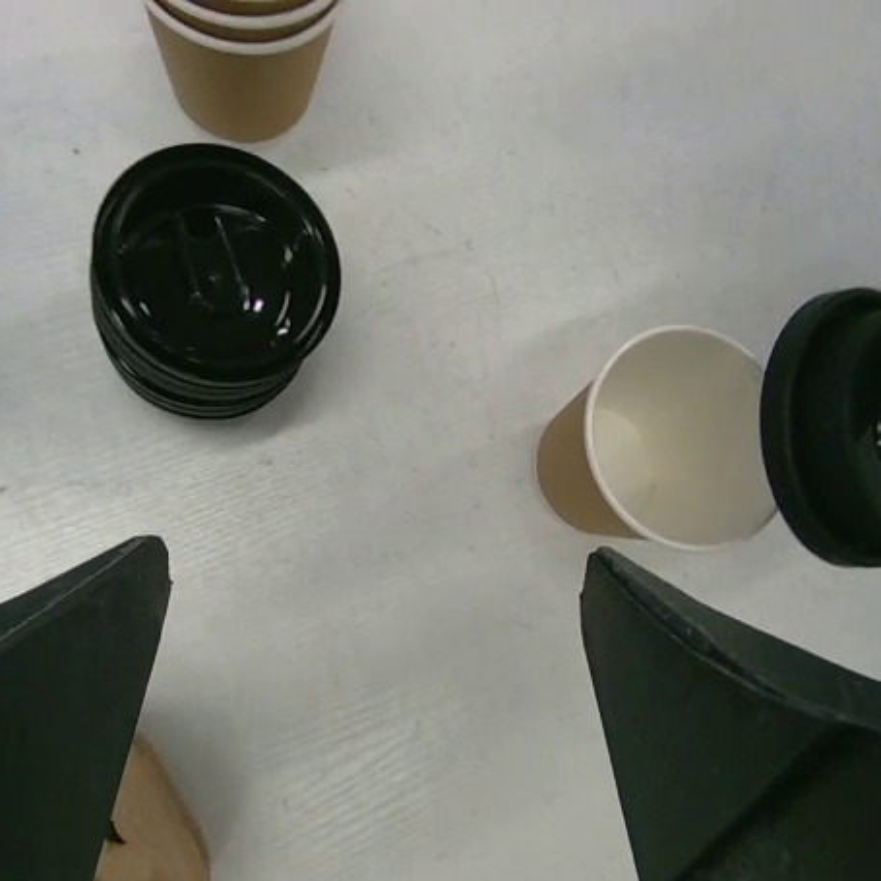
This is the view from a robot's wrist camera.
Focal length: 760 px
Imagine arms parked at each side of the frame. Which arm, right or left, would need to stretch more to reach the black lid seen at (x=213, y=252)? Right.
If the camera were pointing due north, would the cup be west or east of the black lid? East.
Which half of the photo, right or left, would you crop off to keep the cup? Left.
